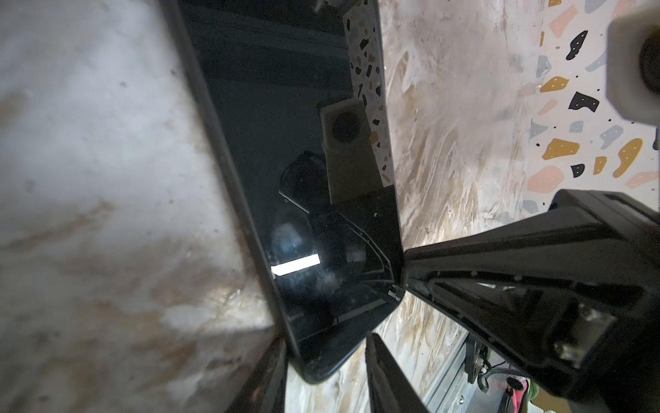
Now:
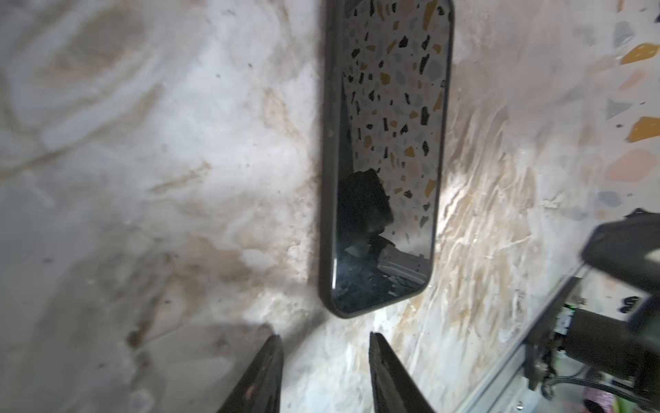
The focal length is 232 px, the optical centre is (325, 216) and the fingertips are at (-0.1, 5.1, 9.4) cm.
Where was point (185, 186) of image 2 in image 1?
[69, 237]
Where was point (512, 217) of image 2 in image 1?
[458, 230]
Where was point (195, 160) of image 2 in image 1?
[86, 199]
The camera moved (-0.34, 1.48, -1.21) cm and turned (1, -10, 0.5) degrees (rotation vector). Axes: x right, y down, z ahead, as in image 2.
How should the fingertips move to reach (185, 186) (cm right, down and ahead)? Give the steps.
Same point in image 1: (69, 237)
Lens distortion: small
With the camera's turn undone = (69, 237) rotated by (-1, 10, -0.5) degrees = (145, 239)
Parallax in y = 239 - 186 = 53 px
Pixels from centre = 239 - 216 = 23 px
Depth = (focal length * move down - pixels from centre * move ahead) / parallax = (232 * 1.48 - 23 * (-1.21)) / 53 = (343.36 - (-27.83)) / 53 = 371.19 / 53 = 7.0 cm
Right of the camera = (x - centre x) * depth / focal length = (185 - 325) * 7.0 / 232 = -4.2 cm
Down from the camera = (y - centre y) * depth / focal length = (186 - 216) * 7.0 / 232 = -0.9 cm
Offset = (right, down, depth) - fingertips = (-4.2, -0.9, 7.0) - (-0.1, 5.1, 9.4) = (-4.1, -6.0, -2.4) cm
If I closed now, would that point be between the fingertips? no
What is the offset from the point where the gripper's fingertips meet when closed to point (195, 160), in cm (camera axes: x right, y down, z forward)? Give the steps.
Same point in image 1: (86, 199)
Lens distortion: small
With the camera's turn undone = (86, 199) rotated by (-1, 10, -0.5) degrees = (157, 207)
Parallax in y = 207 - 160 = 47 px
Pixels from centre = 207 - 216 = -9 px
Depth = (focal length * move down - pixels from centre * move ahead) / parallax = (232 * 1.48 - (-9) * (-1.21)) / 47 = (343.36 - 10.89) / 47 = 332.47 / 47 = 7.1 cm
Right of the camera = (x - centre x) * depth / focal length = (195 - 325) * 7.1 / 232 = -4.0 cm
Down from the camera = (y - centre y) * depth / focal length = (160 - 216) * 7.1 / 232 = -1.7 cm
Offset = (right, down, depth) - fingertips = (-4.0, -1.7, 7.1) - (-0.1, 5.1, 9.4) = (-3.9, -6.8, -2.3) cm
If I closed now, would that point be between the fingertips? no
